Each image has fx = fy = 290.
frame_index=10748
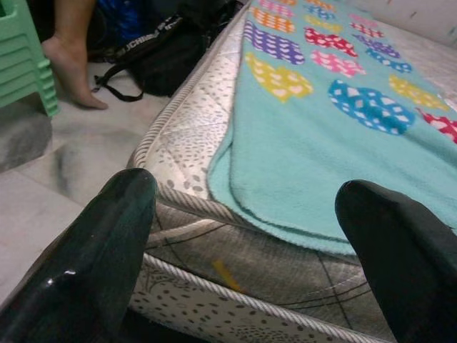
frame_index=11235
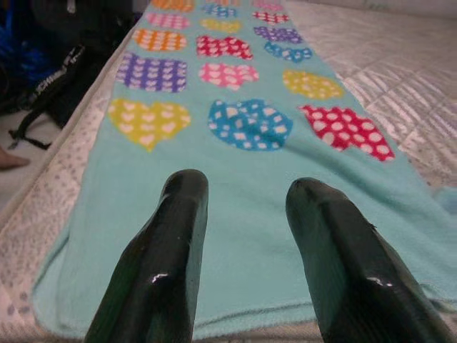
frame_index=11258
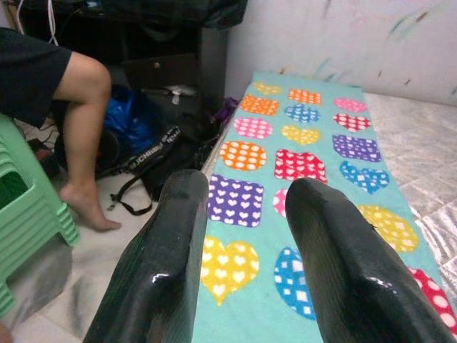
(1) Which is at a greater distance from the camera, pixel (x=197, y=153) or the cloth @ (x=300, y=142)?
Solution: pixel (x=197, y=153)
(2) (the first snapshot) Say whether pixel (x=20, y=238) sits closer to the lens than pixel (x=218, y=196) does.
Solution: No
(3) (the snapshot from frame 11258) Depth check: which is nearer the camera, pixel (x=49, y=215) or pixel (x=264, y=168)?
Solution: The closer one is pixel (x=264, y=168).
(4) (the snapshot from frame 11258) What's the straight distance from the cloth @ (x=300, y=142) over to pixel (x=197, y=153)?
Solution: About 41.8 cm apart.
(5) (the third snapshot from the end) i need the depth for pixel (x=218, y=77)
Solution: I'd estimate 41.7 cm.
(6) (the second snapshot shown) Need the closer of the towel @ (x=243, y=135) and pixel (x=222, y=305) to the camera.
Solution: Closer: pixel (x=222, y=305)
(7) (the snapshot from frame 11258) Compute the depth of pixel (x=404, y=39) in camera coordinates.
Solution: 119.7 cm from the camera.
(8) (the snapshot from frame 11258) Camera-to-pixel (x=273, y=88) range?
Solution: Maybe 121.3 cm.
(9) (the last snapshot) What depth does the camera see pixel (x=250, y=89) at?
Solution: The camera is 117.4 cm from pixel (x=250, y=89).
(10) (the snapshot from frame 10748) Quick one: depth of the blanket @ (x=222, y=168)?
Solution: It's 26.8 cm away.
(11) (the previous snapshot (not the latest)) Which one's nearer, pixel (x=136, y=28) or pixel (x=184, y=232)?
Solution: Pixel (x=184, y=232) is nearer the lens.
